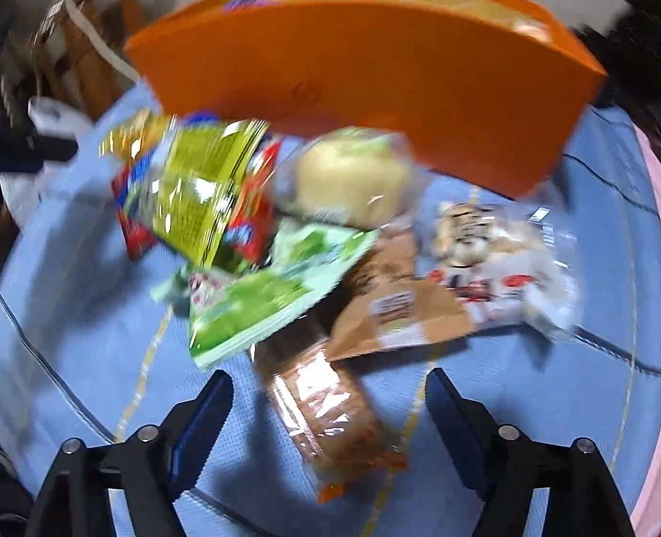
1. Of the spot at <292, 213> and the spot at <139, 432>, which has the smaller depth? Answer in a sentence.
The spot at <139, 432> is closer.
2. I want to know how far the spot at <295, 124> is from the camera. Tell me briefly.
20.1 centimeters or so.
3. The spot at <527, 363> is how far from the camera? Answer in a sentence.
I'd estimate 13.4 centimeters.
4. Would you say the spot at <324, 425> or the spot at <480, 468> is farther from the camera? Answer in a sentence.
I'd go with the spot at <324, 425>.
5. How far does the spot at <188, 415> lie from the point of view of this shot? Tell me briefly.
Maybe 7.5 centimeters.
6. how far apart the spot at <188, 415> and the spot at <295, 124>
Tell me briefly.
approx 19.7 centimeters
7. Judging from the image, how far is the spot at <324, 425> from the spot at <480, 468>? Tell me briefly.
~7.8 centimeters
